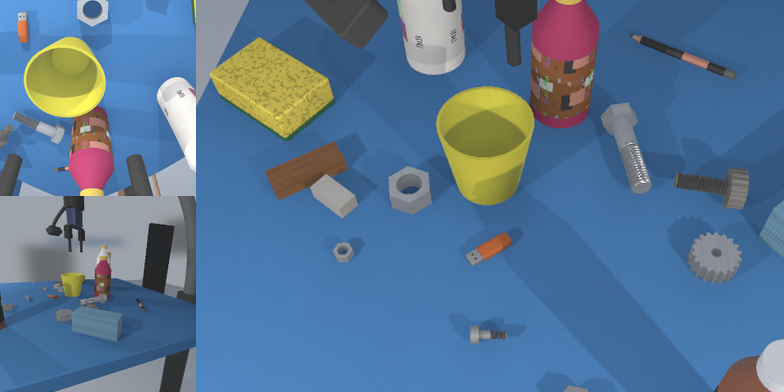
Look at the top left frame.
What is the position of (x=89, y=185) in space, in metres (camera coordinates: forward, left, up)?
(0.191, 0.009, -0.108)

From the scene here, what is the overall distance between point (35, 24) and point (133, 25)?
13.8cm

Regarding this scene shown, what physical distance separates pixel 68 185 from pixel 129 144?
0.796 ft

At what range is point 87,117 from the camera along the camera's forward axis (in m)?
0.27

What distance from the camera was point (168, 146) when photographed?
0.38 metres

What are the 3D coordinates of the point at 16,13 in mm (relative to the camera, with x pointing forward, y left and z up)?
(204, 114, 120)

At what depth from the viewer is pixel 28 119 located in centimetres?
29.0

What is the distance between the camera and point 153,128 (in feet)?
1.12

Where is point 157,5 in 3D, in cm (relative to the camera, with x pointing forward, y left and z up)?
(21.0, -8.6, 13.0)

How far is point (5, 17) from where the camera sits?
204mm

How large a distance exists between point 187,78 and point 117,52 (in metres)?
0.14

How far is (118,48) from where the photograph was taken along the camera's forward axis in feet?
0.80

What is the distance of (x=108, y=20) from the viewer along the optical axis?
0.725 feet

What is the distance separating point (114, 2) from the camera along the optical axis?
0.21 m

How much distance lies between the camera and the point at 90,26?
22.4 cm

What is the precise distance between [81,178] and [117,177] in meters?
0.29
